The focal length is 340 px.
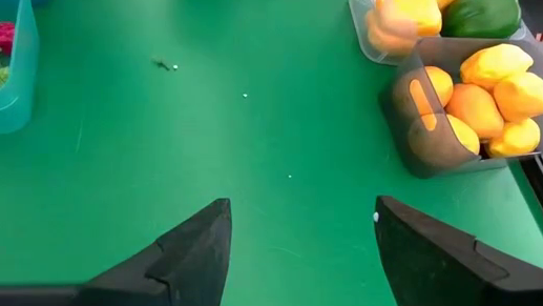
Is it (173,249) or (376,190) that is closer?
(173,249)

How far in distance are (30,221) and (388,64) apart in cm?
42.9

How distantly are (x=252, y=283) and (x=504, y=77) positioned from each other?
356mm

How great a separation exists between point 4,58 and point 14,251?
0.576ft

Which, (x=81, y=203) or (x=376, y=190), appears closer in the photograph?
(x=81, y=203)

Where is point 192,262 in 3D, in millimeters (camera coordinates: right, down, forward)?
(-17, 24, 73)

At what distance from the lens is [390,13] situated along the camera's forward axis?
40.1cm

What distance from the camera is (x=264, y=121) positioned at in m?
0.37

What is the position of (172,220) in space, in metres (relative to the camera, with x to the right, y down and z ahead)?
(-0.087, 0.059, 0.296)

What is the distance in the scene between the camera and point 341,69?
0.43 meters

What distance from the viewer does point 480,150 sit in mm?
420

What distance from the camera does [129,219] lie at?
28.6 centimetres

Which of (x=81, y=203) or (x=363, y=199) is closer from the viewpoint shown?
(x=81, y=203)

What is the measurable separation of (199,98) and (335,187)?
17.1cm

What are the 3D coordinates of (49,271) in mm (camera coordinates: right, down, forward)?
(-169, 91, 253)

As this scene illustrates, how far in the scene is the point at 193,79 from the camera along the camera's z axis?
0.36 meters

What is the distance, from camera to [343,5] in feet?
1.61

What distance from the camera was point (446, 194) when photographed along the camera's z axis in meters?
0.40

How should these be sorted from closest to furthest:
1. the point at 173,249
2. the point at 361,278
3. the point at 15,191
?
the point at 173,249 < the point at 15,191 < the point at 361,278

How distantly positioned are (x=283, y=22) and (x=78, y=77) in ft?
0.82

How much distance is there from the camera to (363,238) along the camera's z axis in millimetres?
341

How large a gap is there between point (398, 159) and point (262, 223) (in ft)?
0.61

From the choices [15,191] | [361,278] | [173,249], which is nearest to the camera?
[173,249]
